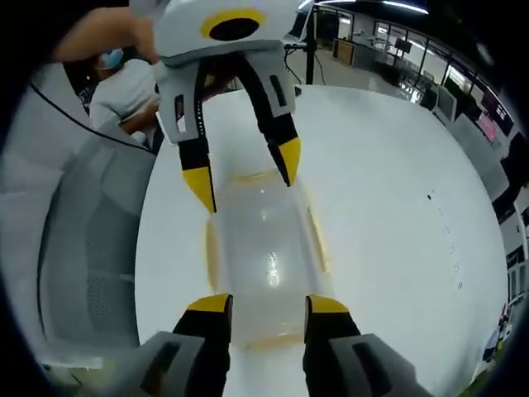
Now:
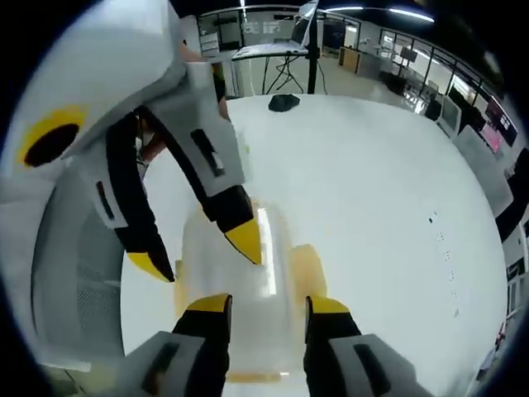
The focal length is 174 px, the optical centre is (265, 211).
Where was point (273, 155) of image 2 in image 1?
hidden
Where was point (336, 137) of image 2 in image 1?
[339, 126]
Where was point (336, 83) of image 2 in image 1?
[332, 74]
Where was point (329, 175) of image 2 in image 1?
[334, 161]
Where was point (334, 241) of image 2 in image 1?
[343, 221]
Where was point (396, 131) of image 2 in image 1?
[395, 121]
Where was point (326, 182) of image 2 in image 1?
[332, 167]
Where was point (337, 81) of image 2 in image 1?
[333, 72]
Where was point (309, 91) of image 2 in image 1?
[307, 82]
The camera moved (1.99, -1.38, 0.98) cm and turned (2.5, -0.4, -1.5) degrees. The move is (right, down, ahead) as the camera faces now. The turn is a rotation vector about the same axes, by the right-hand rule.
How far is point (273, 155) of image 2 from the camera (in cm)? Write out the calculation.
In image 1: hidden, so can't triangulate
Depth by eye ≈ 32.3 cm
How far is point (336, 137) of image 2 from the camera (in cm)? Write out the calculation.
In image 1: (339, 126)
Lens distortion: too large to triangulate
Depth by eye ≈ 35.0 cm
